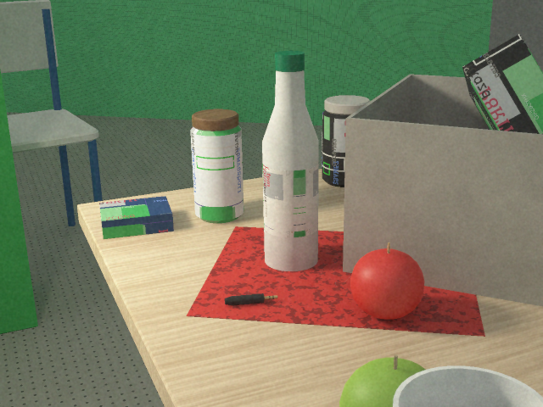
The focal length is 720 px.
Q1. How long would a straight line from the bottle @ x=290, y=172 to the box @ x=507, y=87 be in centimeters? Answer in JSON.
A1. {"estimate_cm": 23.2}

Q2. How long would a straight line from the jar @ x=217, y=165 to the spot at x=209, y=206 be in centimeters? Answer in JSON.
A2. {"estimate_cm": 5.5}

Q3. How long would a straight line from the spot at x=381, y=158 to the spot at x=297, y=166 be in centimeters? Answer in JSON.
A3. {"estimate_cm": 8.6}

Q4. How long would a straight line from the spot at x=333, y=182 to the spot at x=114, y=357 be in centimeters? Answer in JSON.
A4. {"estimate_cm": 110.5}

